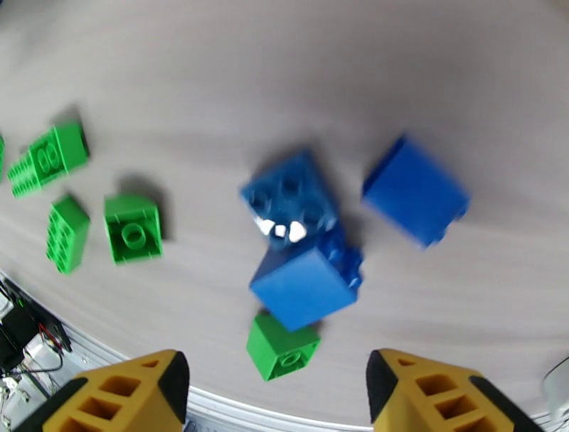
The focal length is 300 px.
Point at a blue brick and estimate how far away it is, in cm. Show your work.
Pixel: (291, 203)
Edge pixels: (272, 167), (310, 236)
Span in pixels = sqrt((310 - 272)**2 + (236 - 167)**2) = 79 px
True span ~ 3.2 cm
Depth = focal length * true span / span in pixels = 300 * 3.2 / 79 = 12.2 cm
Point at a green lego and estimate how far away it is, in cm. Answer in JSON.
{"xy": [70, 222], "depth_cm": 17.2}
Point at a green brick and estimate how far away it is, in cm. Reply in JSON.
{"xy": [279, 352], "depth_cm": 14.9}
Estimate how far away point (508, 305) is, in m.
0.135
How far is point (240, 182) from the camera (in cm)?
14.4
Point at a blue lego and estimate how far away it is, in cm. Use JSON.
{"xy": [407, 187], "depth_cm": 10.9}
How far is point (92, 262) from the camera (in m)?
0.209
